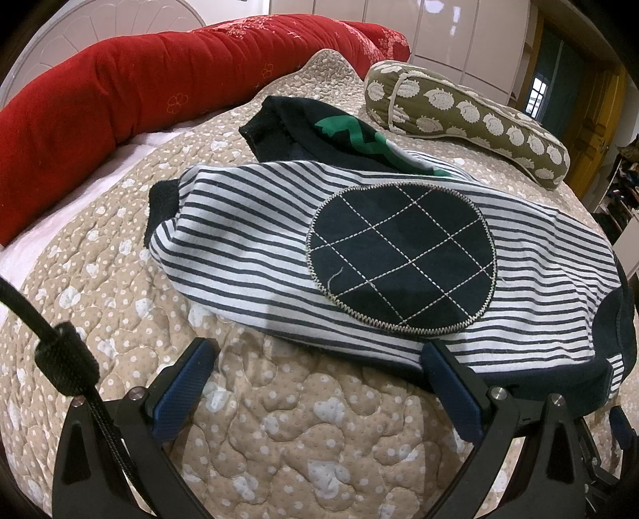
How far off is pixel column 421, row 362 from whoever took this picture? (in cm) Return JSON. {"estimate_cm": 9.9}
how far pixel column 447, row 90 from pixel column 300, row 57
(in cm) Return JSON. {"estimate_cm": 28.7}
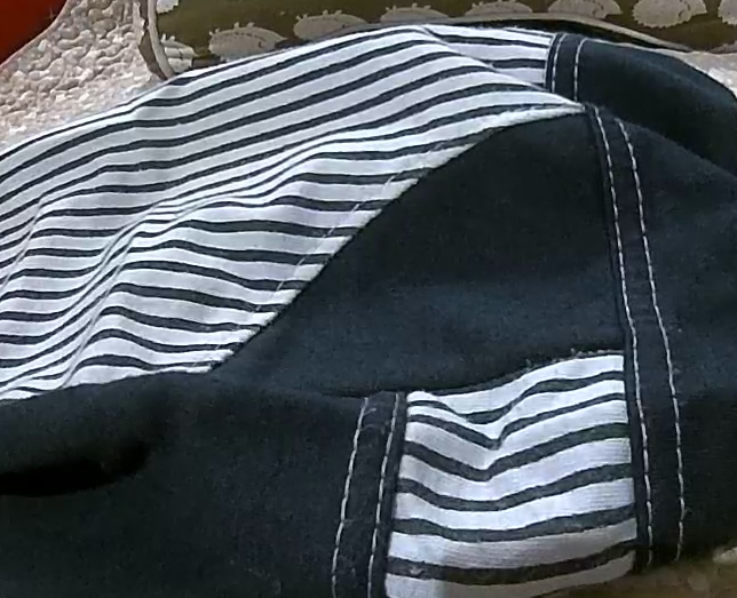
How far off is pixel column 546, row 341 from whoever took this picture? (in cm) Return JSON. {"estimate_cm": 12.1}
how far pixel column 224, row 414 from pixel column 548, row 86
(in cm) Return JSON. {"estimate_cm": 10.3}
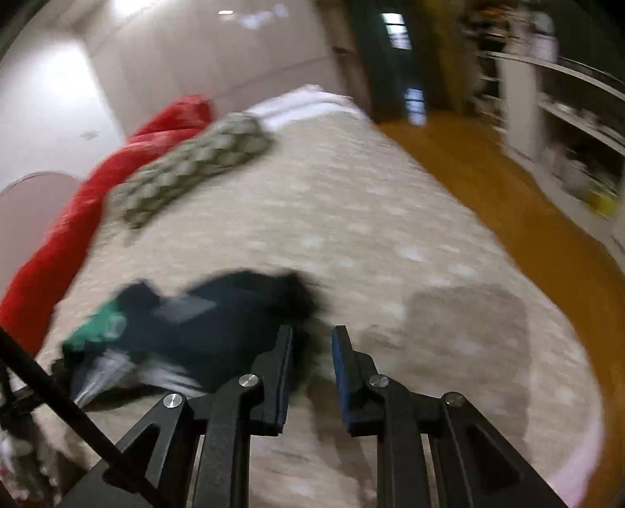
How far off is pixel column 143, row 440 from whoever took this picture? (in cm) Return JSON. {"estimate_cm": 4.4}
how far pixel column 204, row 225 from pixel column 473, row 286
(in cm) Return JSON. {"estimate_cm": 34.8}
